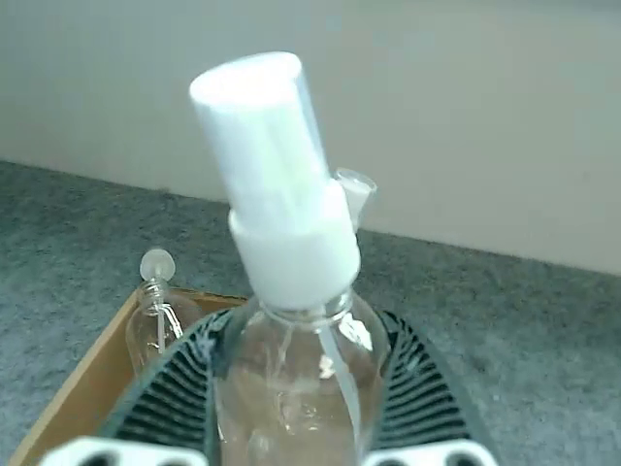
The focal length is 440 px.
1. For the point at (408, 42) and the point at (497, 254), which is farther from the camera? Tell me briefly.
My answer is the point at (497, 254).
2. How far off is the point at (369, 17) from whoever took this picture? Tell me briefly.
330 mm from the camera.
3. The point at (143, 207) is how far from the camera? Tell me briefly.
Close to 414 mm.
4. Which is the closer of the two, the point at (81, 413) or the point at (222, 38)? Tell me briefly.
The point at (81, 413).
